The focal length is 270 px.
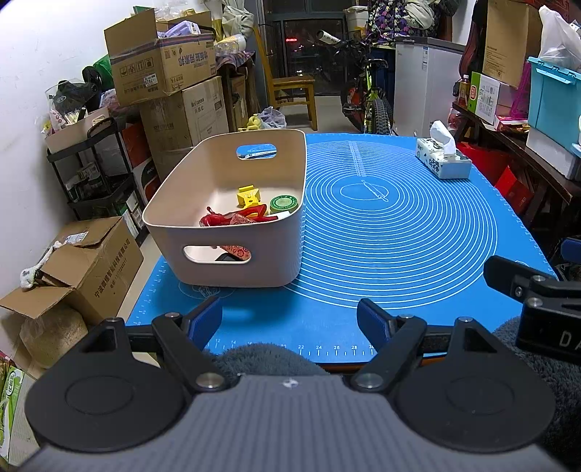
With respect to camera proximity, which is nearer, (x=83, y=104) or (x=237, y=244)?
(x=237, y=244)

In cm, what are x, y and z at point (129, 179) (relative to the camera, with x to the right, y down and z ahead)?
(-72.2, -25.1, 101.9)

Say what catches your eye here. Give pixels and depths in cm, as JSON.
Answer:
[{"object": "blue mat", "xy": [399, 236], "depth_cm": 40.6}]

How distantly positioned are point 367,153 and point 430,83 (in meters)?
1.128

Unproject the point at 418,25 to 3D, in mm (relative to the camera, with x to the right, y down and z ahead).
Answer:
(943, -1579, 1394)

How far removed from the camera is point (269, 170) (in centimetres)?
52.5

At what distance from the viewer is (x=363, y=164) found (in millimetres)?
606

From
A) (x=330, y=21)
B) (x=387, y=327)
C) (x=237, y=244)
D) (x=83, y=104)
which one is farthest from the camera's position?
(x=330, y=21)

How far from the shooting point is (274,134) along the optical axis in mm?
489

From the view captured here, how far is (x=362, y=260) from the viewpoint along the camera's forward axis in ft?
1.230

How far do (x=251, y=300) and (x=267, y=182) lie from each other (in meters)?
0.278

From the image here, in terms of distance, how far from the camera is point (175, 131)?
99.6 centimetres

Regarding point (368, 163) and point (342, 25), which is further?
point (342, 25)

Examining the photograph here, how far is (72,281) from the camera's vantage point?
644 millimetres

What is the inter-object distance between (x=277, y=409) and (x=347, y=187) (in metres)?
0.512

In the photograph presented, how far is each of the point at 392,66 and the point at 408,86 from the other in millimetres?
430

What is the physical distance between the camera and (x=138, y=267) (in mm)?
1002

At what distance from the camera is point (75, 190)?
0.899m
